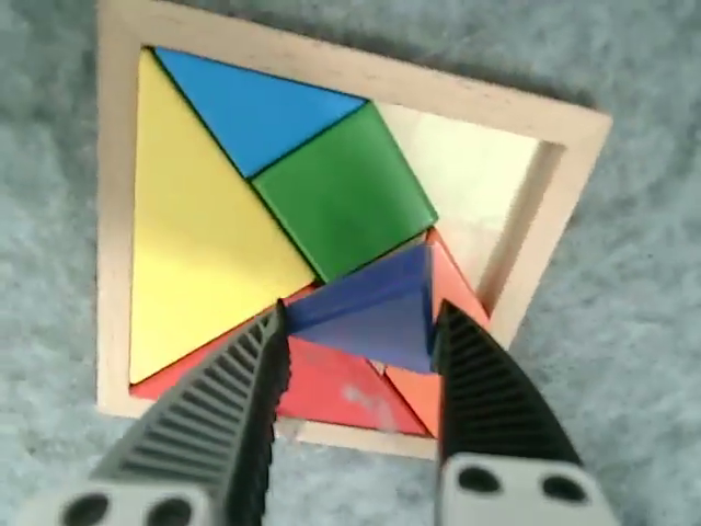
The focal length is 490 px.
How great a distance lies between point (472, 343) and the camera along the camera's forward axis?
0.110 m

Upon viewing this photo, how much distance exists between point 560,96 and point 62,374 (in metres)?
0.165

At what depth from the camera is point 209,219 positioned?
0.130 m

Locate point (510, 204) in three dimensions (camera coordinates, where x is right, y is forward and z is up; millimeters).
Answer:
(43, 132, 17)

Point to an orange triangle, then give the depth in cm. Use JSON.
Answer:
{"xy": [456, 290], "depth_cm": 14.0}

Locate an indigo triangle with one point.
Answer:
(385,297)

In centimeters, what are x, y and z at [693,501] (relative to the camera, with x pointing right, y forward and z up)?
(14.1, 20.0, -9.5)

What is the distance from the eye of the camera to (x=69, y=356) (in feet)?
0.504

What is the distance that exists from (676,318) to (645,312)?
1.1 cm

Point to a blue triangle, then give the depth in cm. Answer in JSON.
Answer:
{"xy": [257, 104], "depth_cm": 11.5}

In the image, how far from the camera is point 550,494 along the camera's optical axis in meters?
0.074

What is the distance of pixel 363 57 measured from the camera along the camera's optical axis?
4.34 inches

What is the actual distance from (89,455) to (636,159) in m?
0.198

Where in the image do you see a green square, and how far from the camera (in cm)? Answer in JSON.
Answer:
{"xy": [345, 192], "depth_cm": 12.5}

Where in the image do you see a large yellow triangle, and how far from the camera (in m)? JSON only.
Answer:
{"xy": [197, 240], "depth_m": 0.133}

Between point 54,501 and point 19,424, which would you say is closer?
point 54,501

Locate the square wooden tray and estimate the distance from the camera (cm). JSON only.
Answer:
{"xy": [117, 219], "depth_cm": 12.7}

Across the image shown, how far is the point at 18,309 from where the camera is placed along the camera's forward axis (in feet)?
0.472

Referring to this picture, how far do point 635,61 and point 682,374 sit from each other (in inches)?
4.20

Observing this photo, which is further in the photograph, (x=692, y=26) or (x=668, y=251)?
(x=668, y=251)

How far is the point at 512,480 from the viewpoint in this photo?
0.072m

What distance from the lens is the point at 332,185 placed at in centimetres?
12.4
